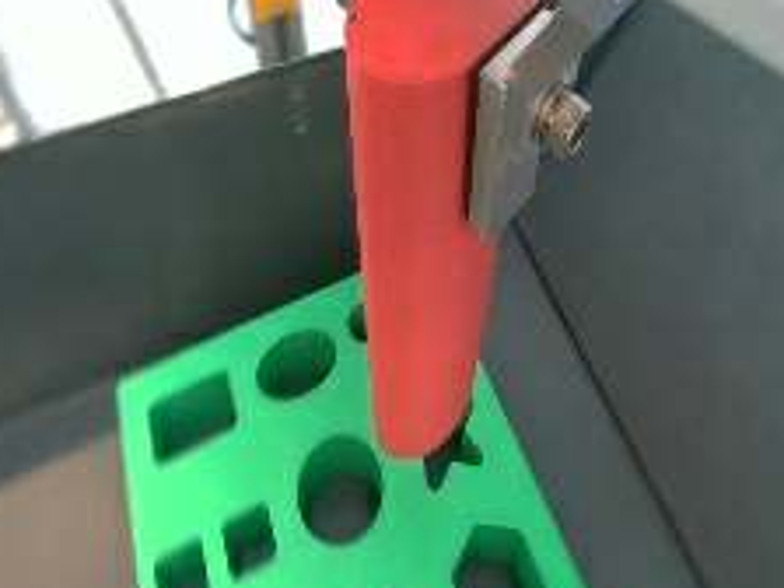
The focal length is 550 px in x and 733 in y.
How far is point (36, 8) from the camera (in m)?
0.371
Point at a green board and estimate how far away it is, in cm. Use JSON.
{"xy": [260, 526], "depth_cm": 34.3}
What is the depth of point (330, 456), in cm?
36.4
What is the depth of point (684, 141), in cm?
40.5
